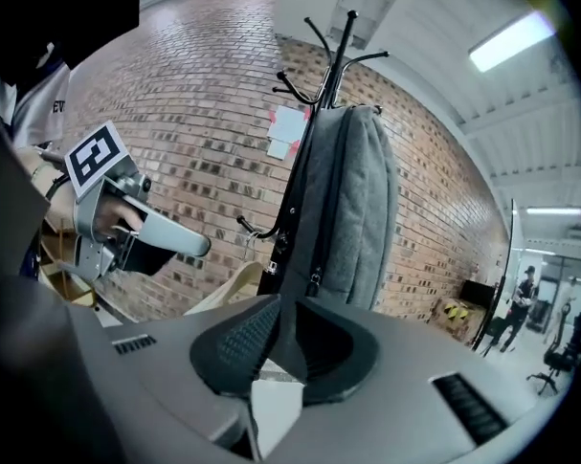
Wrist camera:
[request] Tell me the distance between the camera and the bag seen at (354, 203). Round it.
[reply] The depth at the bag seen at (354, 203) is 0.12 m.
[request] Can you tell how far pixel (234, 136) is from the camera? Round it.
[reply] From where the picture was taken, pixel (234, 136) is about 0.61 m away.
[request] is pixel (248, 114) further away than 1 m from cam
(yes/no)
[reply] no
[request] Camera-to-pixel (157, 196) range? Round it.
[reply] The distance from the camera to pixel (157, 196) is 0.59 m.
[request] From where the camera stands, is pixel (299, 125) or pixel (348, 297) closer?
[reply] Out of pixel (299, 125) and pixel (348, 297), closest to the camera is pixel (348, 297).
[request] Which is closer to the camera if you compare pixel (214, 211) and pixel (228, 320)?
[reply] For pixel (214, 211) versus pixel (228, 320), closer to the camera is pixel (228, 320).
